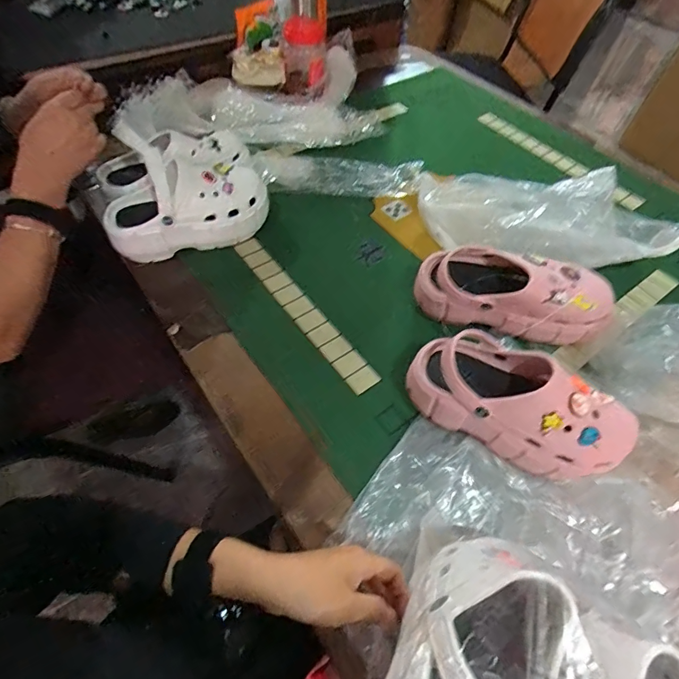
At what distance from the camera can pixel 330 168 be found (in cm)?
79.8

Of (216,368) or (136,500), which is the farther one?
(136,500)

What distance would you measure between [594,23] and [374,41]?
0.64m

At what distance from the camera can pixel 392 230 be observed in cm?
73.0

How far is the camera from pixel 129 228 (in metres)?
0.59

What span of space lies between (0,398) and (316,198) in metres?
0.61

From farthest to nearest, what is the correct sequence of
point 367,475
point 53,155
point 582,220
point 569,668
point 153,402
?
1. point 153,402
2. point 582,220
3. point 53,155
4. point 367,475
5. point 569,668

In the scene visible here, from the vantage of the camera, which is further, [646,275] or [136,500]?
[136,500]

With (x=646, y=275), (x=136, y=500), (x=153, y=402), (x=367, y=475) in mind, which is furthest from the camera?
(x=153, y=402)

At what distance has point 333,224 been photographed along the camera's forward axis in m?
0.73

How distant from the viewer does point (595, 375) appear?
556mm

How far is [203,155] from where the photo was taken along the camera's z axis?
67.3 cm

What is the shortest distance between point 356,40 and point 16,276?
931 millimetres

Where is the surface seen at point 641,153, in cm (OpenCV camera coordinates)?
(126.2, -77.8, 176.6)

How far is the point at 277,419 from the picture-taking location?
538mm

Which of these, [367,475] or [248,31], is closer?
[367,475]

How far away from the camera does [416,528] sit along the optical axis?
1.492ft

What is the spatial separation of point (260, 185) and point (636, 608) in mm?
724

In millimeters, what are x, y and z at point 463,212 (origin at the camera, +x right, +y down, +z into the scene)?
(203, -209, 695)

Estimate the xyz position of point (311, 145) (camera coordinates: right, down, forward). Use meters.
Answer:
(-0.054, -0.377, 0.820)

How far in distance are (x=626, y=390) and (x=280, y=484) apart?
0.45m

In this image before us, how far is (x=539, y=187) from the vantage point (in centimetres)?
69.9

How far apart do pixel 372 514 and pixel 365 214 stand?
0.50 metres
